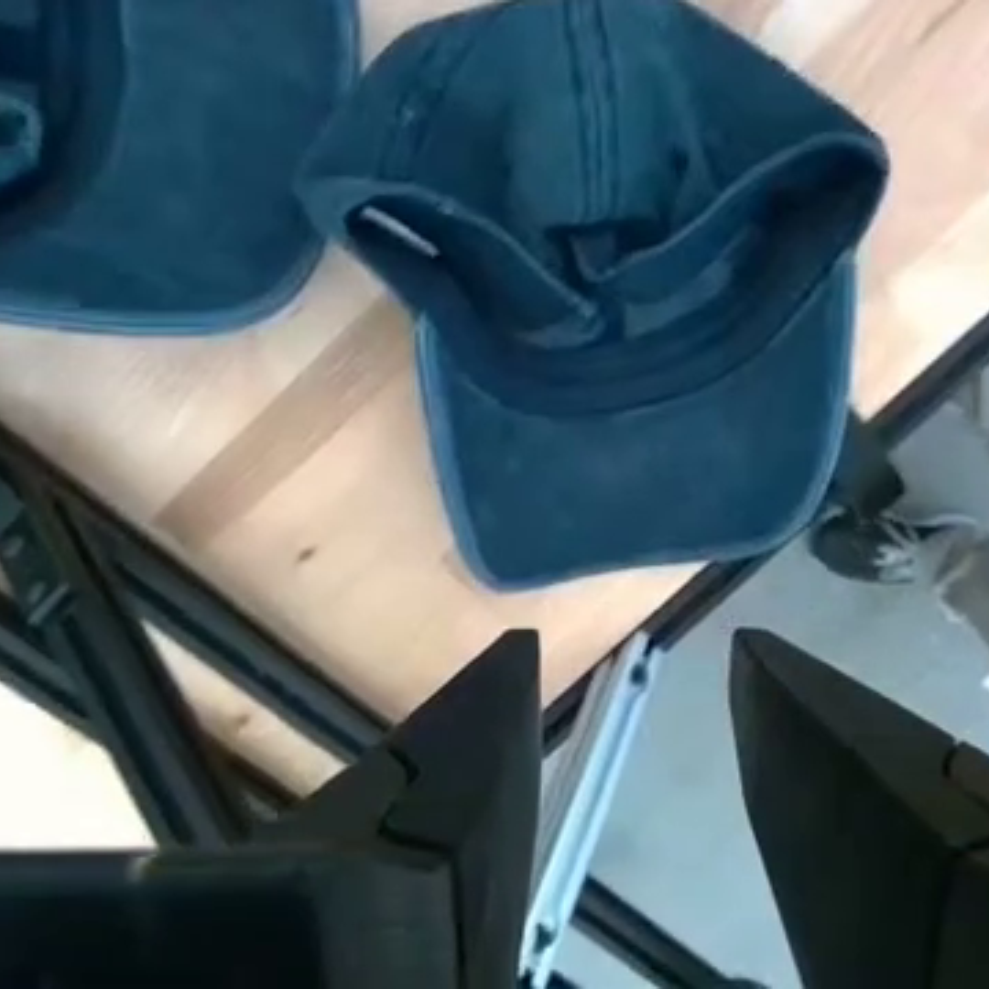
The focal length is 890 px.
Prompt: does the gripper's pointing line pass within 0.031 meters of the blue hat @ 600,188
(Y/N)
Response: N.

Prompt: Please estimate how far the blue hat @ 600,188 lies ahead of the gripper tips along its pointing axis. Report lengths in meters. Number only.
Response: 0.228

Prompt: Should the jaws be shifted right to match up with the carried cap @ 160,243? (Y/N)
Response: N.

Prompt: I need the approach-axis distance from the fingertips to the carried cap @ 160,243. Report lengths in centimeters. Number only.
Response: 19.8

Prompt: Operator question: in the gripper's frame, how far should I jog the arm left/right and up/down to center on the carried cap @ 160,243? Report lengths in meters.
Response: 0.135 to the left, 0.037 up

